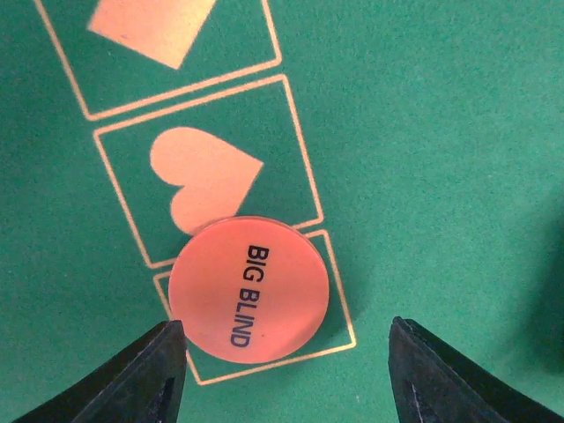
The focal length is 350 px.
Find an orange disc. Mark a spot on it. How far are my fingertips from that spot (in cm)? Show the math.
Where the fingertips would meet: pixel (287, 340), depth ≈ 9.5 cm
Orange disc: pixel (249, 279), depth ≈ 10.5 cm
Forward = object depth - fingertip depth = 10.5 - 9.5 = 1.0 cm
Right of the fingertips ≈ -1.1 cm
Down from the fingertips ≈ -1.5 cm
Straight-line distance = √(forward² + right² + down²) = √(1.0² + (-1.1)² + (-1.5)²) = 2.1 cm
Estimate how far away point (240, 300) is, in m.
0.106
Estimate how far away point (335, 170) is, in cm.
9.9
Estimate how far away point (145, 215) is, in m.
0.101
